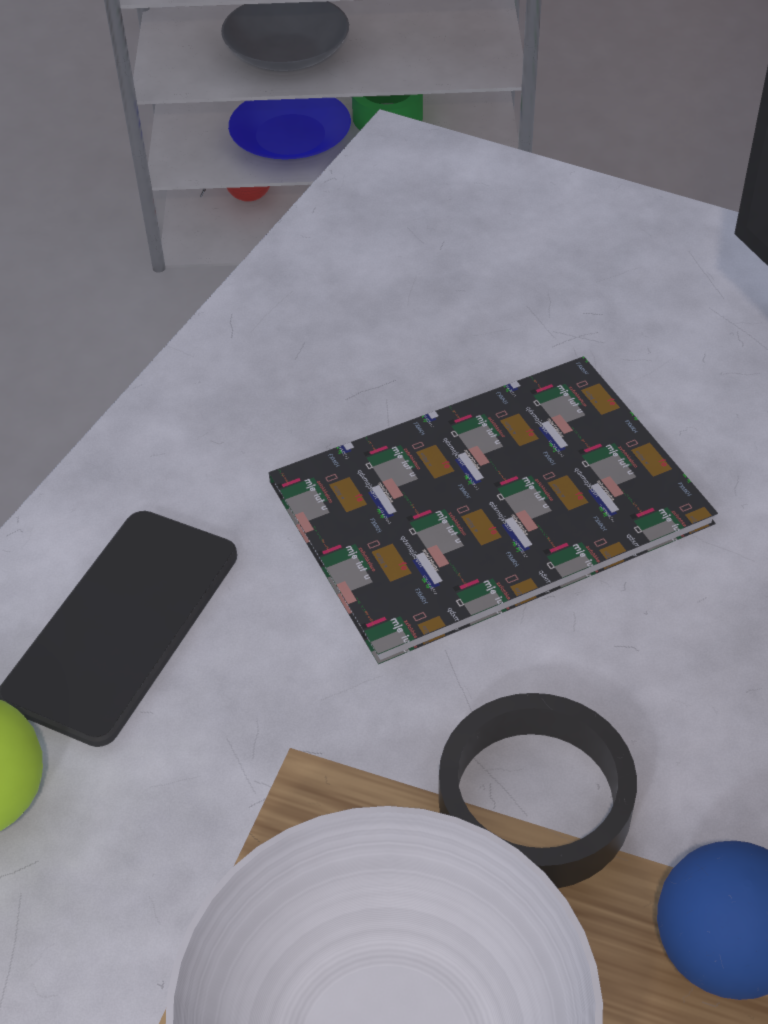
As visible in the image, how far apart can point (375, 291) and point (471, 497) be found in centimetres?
19.9

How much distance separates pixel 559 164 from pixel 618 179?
4.5 centimetres

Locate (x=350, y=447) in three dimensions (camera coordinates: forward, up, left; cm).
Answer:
(86.2, 3.8, 2.0)

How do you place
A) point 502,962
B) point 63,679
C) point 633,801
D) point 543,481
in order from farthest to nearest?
1. point 543,481
2. point 63,679
3. point 633,801
4. point 502,962

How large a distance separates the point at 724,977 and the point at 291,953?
0.19 meters

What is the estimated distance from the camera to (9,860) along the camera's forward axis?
27.65 inches

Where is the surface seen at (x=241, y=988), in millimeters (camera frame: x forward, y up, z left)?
(637, -207, 62)

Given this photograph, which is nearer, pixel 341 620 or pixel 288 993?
pixel 288 993

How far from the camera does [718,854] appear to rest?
629mm

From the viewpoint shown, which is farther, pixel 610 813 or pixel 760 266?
pixel 760 266

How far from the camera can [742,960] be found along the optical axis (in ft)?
1.99

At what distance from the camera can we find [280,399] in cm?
90.3

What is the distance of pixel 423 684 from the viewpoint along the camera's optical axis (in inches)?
30.04

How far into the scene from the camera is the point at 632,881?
68.8cm

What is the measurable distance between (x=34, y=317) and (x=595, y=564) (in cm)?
153.1

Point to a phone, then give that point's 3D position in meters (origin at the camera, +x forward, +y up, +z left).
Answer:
(118,628), at (0.781, -0.062, 0.141)

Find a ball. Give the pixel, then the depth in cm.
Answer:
(719, 919), 61.0 cm

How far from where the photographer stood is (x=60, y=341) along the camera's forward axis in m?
2.12

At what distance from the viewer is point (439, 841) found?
0.66m
